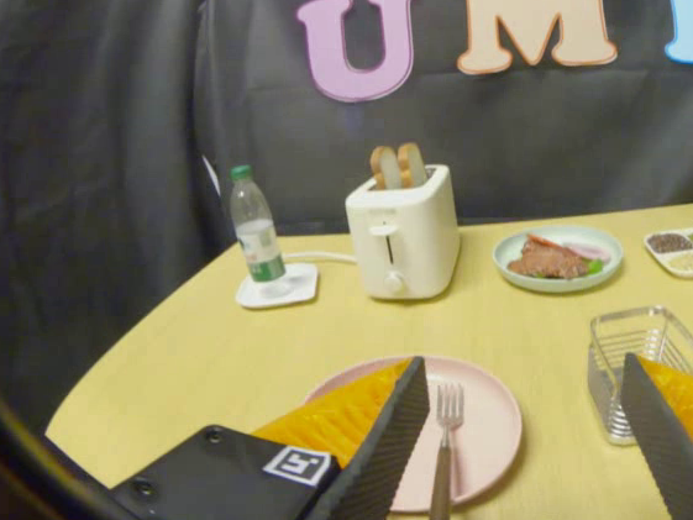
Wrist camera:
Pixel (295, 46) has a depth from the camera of 0.851 metres.
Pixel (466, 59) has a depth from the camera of 0.722 metres.
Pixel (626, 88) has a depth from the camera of 0.613 metres.
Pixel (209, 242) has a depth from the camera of 1.134 metres.
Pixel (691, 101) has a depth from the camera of 0.554 metres.
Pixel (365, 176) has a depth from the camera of 0.934 metres.
